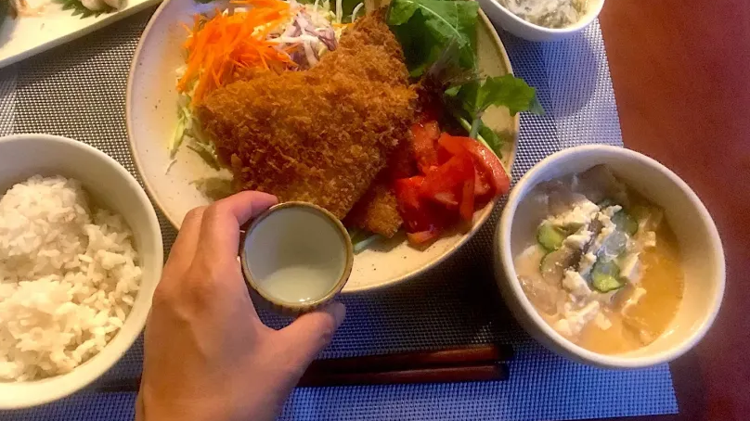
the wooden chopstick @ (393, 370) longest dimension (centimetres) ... 23
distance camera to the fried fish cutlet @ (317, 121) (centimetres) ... 49
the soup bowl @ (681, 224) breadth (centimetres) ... 12
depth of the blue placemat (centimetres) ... 49
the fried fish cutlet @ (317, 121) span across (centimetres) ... 11
